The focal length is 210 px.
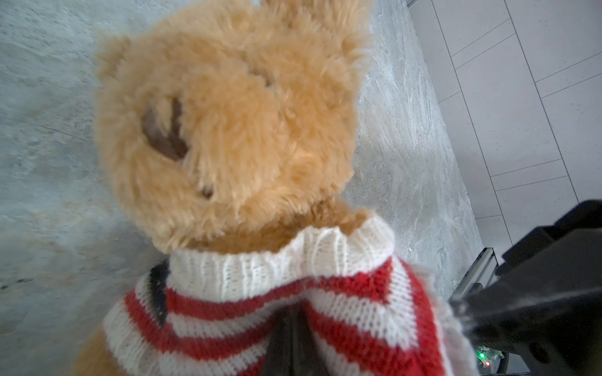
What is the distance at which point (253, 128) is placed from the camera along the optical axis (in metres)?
0.069

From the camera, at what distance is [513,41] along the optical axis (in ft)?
1.675

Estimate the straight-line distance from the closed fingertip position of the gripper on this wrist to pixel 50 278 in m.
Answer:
0.115

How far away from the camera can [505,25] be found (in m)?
0.516

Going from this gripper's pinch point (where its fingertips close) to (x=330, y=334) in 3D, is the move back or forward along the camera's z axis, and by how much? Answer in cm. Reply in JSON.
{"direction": "back", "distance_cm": 2.8}

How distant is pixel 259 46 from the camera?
81 mm

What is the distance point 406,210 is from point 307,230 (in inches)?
12.24

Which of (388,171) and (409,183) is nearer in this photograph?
(388,171)

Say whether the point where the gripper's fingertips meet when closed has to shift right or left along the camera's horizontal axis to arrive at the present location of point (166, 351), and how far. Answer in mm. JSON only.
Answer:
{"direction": "left", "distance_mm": 48}

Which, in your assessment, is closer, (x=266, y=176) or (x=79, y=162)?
(x=266, y=176)

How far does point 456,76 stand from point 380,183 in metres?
0.547

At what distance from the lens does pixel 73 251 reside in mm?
107

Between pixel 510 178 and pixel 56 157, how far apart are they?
820 mm

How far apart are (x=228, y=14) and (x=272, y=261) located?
0.095 meters

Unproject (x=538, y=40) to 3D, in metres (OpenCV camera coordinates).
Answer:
(0.568, -0.343, 0.482)

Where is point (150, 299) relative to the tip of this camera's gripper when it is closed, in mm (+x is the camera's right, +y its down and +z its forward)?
(-62, -9, 1)

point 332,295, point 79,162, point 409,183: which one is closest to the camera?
point 332,295

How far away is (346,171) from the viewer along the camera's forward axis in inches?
3.57

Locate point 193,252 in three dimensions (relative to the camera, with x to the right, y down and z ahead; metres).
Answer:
(-0.035, 0.018, 0.076)

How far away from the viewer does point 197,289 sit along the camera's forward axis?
0.255ft

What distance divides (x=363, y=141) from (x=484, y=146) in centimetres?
51.1

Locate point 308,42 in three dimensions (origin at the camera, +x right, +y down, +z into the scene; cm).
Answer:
(0.7, -6.2, 8.9)

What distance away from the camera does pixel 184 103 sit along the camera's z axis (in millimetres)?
64

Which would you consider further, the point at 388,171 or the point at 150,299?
the point at 388,171

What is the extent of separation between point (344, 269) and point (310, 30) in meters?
0.093

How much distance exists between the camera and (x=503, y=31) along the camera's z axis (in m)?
0.520

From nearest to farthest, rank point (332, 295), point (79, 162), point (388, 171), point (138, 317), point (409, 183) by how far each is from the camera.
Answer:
point (332, 295), point (138, 317), point (79, 162), point (388, 171), point (409, 183)
